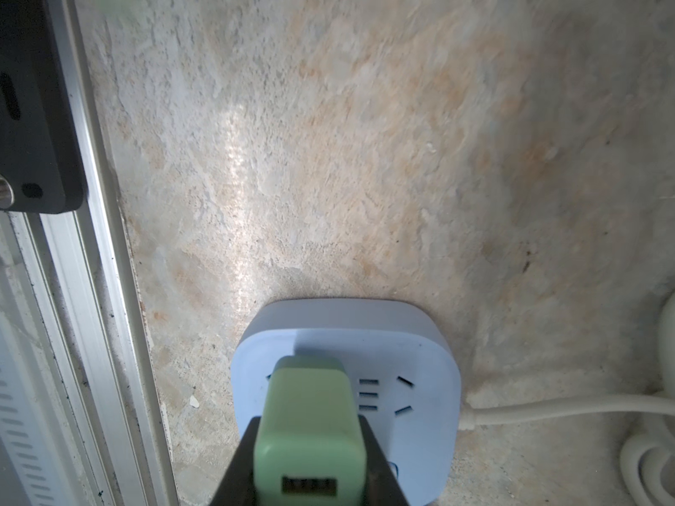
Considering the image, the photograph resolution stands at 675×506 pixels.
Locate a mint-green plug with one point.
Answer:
(306, 431)

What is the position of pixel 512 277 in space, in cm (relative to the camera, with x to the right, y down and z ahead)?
(7.6, 1.1, 13.5)

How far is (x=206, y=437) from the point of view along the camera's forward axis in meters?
0.17

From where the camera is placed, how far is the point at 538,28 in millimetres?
110

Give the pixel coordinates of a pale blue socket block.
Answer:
(427, 351)

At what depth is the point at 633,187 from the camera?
124 millimetres

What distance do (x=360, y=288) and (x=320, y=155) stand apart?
59 mm

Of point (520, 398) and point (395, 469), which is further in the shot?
point (520, 398)

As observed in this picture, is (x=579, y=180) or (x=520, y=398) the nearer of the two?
(x=579, y=180)

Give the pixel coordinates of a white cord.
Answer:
(567,405)

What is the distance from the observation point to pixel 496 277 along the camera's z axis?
13.5cm

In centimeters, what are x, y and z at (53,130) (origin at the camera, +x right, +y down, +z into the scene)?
(-12.4, -5.0, 11.2)

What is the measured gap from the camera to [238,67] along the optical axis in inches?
4.45

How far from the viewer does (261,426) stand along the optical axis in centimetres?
6.5

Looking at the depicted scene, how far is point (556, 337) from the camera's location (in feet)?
0.47

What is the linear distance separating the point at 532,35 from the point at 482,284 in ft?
0.28

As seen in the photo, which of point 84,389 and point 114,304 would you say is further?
point 84,389

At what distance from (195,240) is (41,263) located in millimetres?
97

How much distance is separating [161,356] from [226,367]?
0.04m

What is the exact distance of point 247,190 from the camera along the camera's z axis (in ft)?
0.41
